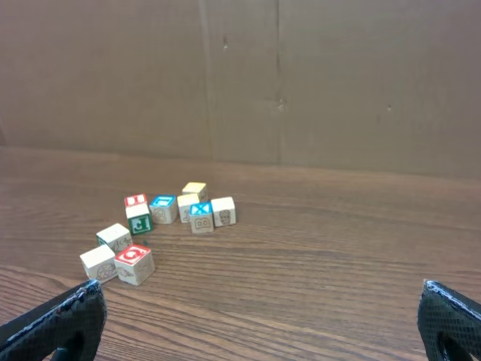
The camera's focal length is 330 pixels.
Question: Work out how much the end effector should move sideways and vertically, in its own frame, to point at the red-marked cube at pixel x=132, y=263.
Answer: 5.5 inches to the left and 6.3 inches down

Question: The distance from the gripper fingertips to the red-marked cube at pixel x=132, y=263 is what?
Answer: Approx. 11.8 inches

